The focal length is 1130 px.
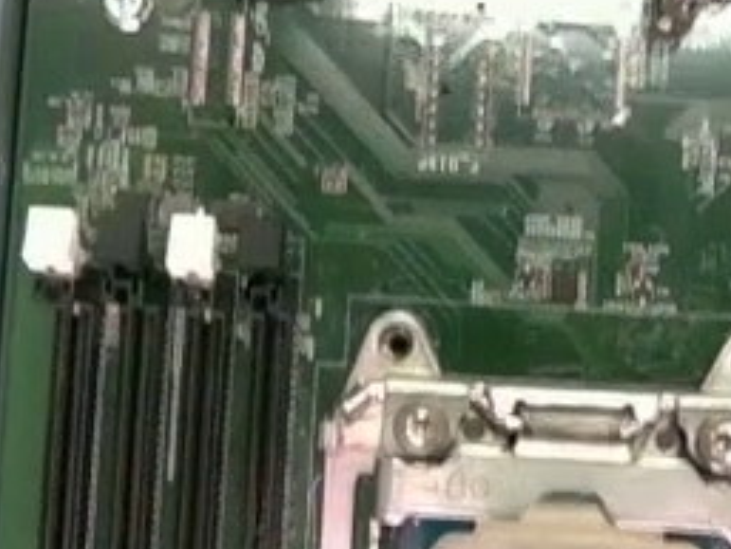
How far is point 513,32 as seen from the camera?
0.181 meters

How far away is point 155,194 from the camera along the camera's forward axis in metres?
0.184

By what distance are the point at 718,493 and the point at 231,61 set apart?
10.2 cm

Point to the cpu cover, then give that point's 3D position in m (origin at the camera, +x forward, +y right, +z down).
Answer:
(558, 442), at (0.169, 0.029, 0.025)

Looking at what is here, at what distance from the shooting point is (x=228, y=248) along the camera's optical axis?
17.3 centimetres

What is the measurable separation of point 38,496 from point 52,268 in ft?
0.122

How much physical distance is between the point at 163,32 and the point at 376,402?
6.9cm

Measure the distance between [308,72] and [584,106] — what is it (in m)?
0.044

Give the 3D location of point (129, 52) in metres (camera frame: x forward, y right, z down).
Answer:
(0.186, -0.037, -0.036)

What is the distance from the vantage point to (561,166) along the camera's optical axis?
179 mm

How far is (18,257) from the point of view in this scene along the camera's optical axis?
0.599 feet

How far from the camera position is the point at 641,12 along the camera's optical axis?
0.180 m

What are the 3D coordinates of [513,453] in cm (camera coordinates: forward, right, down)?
(16.9, 2.2, 2.7)

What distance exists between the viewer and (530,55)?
18.0cm

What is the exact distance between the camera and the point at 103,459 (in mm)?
178
